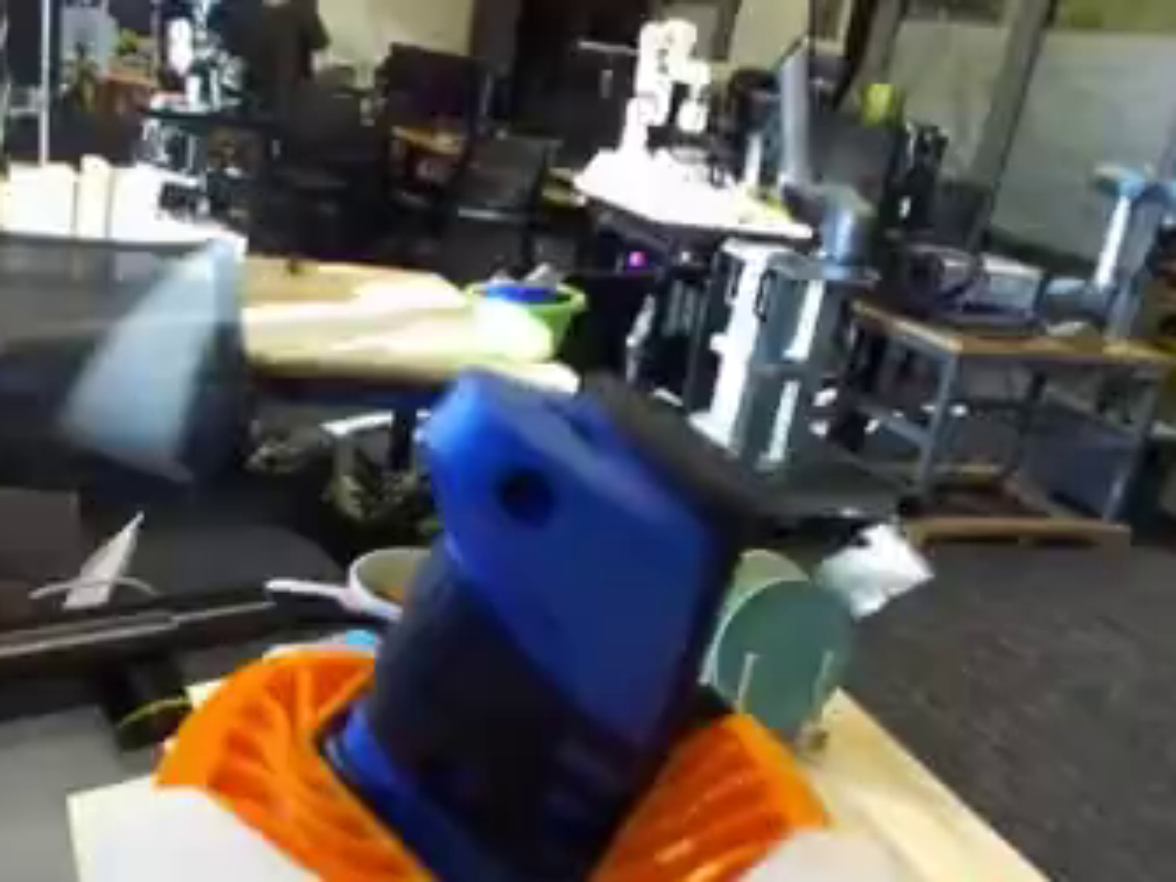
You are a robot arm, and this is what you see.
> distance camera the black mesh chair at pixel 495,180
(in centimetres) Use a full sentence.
Seen from the camera, the black mesh chair at pixel 495,180 lies at a depth of 347.2 centimetres.
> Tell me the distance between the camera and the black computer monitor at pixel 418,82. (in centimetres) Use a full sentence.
From the look of it, the black computer monitor at pixel 418,82 is 389.8 centimetres from the camera.
